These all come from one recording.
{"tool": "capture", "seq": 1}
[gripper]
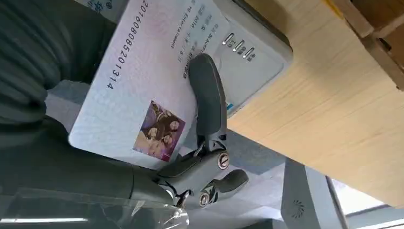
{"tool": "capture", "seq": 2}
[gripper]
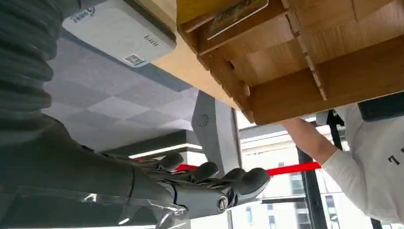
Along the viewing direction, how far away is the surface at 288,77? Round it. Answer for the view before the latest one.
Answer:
18 centimetres
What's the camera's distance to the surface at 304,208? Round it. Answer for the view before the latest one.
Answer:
114 centimetres
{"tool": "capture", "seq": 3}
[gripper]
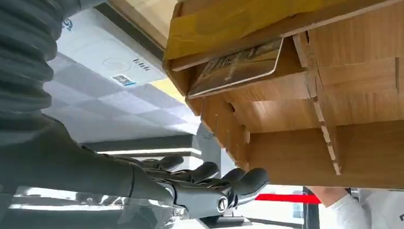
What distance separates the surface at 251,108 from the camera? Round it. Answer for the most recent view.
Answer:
25 centimetres
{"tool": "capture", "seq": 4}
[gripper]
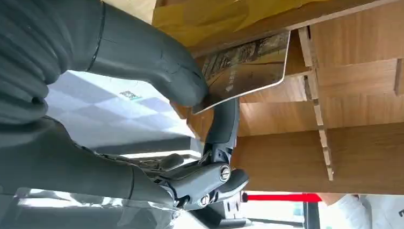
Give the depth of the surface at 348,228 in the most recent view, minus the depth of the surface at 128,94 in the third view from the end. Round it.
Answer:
-156 centimetres
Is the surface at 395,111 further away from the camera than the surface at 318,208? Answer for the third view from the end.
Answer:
nope
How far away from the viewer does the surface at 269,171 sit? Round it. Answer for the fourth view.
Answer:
27 centimetres
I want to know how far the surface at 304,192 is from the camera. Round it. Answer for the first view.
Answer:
118 centimetres
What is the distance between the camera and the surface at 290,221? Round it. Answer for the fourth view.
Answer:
337 centimetres
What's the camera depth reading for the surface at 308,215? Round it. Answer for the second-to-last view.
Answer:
308 centimetres
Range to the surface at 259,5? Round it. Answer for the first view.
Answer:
14 centimetres
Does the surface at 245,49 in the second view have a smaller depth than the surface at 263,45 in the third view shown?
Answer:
nope
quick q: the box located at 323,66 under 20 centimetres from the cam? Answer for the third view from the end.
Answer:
nope
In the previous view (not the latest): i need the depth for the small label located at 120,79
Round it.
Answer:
29 centimetres
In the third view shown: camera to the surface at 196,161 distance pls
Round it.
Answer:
348 centimetres
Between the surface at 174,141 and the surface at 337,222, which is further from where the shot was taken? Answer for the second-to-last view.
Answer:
the surface at 174,141
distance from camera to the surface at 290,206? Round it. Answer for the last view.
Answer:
343 centimetres
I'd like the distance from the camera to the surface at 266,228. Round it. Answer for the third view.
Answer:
351 centimetres
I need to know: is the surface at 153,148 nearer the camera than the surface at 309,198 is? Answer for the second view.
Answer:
nope
